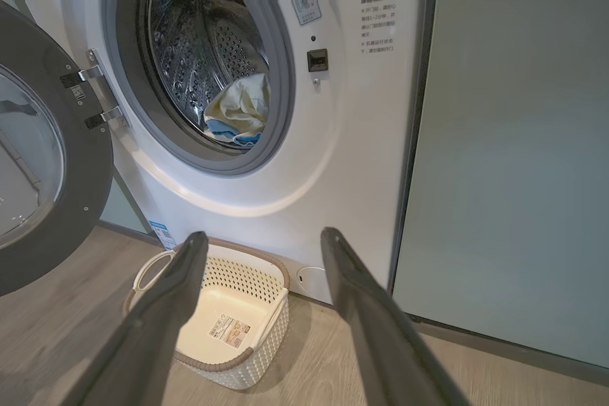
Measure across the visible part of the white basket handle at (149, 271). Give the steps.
True span ≈ 9.6 cm
Edges: (135, 290), (167, 251)
Span in the image = √((167 − 135)² + (290 − 251)²) = 50 px
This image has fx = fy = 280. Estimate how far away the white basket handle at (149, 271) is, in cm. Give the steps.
Depth = focal length × true span ÷ span in the image = 280 × 9.6 ÷ 50 = 53.8 cm
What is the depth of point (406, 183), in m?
0.311
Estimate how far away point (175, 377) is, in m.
0.519
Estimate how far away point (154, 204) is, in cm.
64.5
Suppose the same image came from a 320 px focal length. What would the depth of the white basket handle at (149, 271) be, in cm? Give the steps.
Depth = focal length × true span ÷ span in the image = 320 × 9.6 ÷ 50 = 61.4 cm
